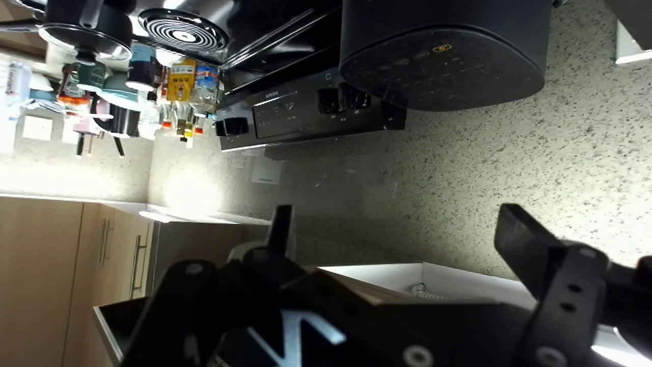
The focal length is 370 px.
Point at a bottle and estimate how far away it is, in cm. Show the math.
Position in the image: (205, 90)
Edge pixels: (201, 115), (207, 64)
Span in the image = √((207 - 201)² + (115 - 64)²) = 51 px
True span ≈ 16.8 cm
Distance = focal length · true span / span in the image = 370 · 16.8 / 51 = 121.9 cm
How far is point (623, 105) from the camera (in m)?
0.496
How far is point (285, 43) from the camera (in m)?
0.947
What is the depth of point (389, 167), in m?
0.815
